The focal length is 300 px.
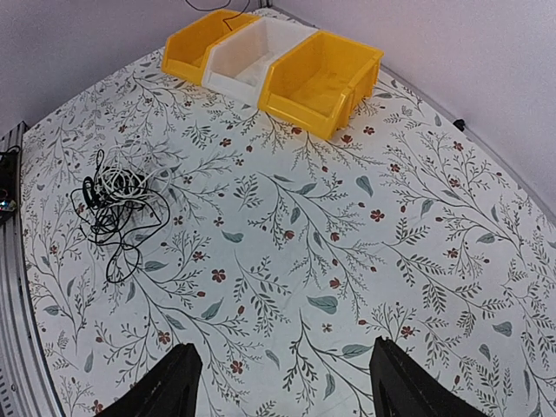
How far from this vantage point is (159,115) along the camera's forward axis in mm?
470

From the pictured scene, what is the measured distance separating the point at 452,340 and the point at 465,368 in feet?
0.126

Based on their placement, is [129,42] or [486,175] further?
[129,42]

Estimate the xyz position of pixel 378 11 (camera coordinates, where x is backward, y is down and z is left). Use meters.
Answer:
(-0.449, -0.364, -0.185)

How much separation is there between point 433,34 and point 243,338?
1.707 ft

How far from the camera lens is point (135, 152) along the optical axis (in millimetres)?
431

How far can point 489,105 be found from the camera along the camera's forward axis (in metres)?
0.370

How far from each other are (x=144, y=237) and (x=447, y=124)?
0.486m

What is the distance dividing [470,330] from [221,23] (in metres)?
0.677

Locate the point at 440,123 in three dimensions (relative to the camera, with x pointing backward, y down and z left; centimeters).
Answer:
(-41.9, -13.4, -26.1)

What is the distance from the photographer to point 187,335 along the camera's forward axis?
29.1 centimetres

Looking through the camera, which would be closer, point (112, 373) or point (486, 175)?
point (112, 373)

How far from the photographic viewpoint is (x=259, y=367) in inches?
10.70

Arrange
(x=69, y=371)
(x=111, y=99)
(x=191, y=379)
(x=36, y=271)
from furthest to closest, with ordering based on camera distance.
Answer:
(x=111, y=99) → (x=36, y=271) → (x=69, y=371) → (x=191, y=379)

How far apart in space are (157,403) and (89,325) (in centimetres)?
32.8

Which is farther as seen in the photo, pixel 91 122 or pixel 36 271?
pixel 91 122

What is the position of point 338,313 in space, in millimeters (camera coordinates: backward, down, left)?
(-295, 112, -62)

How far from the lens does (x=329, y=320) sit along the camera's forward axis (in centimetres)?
29.2

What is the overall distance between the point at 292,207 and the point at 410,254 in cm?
15.4

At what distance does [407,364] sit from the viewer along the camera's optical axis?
0.071 metres

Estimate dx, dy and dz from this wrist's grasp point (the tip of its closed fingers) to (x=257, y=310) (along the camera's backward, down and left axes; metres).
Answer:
(-0.208, 0.058, 0.024)

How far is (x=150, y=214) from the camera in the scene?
0.371m

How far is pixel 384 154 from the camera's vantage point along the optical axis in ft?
1.290

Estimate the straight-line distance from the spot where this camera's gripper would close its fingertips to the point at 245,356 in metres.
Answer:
0.214

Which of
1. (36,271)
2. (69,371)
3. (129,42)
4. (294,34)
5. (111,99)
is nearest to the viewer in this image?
(69,371)

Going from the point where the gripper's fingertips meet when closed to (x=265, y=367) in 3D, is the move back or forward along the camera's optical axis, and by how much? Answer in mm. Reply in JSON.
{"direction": "forward", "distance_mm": 178}

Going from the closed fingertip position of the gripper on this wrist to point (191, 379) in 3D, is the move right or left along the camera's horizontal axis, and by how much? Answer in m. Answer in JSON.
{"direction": "left", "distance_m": 0.032}
